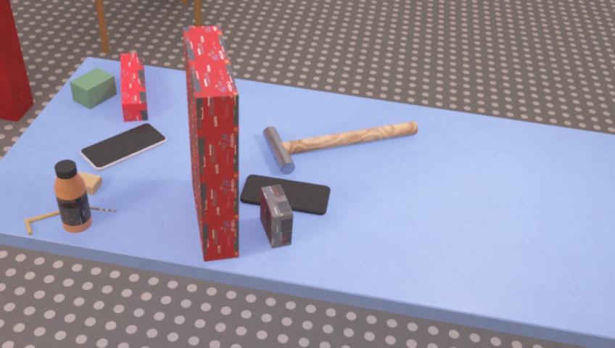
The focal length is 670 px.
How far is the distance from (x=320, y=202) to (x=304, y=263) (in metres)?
0.132

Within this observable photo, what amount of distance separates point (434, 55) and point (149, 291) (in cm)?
167.0

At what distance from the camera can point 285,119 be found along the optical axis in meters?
1.292

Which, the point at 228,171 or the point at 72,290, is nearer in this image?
the point at 228,171

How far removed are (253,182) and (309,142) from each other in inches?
5.44

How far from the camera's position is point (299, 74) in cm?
267.4

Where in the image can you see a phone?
[122,146]

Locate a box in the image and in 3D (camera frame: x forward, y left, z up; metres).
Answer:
(213, 140), at (0.856, 0.121, 0.043)

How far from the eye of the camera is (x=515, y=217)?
44.12 inches

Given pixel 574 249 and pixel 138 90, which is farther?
pixel 138 90

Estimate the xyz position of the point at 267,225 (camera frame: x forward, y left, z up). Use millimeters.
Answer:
(1033, 62, -80)

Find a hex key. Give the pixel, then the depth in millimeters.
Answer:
(38, 218), 1039 millimeters

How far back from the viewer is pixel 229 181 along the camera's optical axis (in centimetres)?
90.8

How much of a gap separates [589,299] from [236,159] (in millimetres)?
565

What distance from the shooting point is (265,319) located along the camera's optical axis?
1739 millimetres

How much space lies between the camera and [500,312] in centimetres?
96.3

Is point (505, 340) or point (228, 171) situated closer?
point (228, 171)

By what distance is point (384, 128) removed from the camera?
1249 mm

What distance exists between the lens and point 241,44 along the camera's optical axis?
111.24 inches

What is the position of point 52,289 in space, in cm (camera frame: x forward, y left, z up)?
(176.6, 67.6, -30.7)
